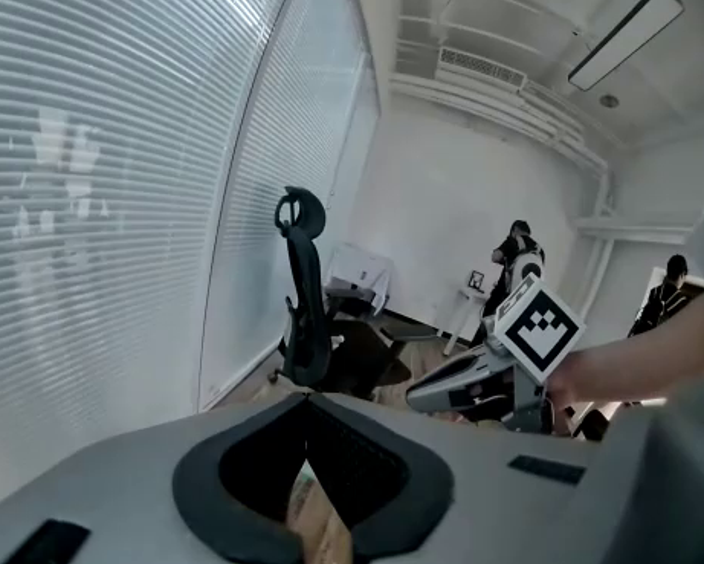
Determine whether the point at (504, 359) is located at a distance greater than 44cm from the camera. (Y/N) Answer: N.
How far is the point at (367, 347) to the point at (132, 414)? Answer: 102.9cm.
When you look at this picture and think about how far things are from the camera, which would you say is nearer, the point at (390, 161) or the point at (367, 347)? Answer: The point at (367, 347).
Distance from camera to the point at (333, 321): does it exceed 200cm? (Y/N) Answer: N.
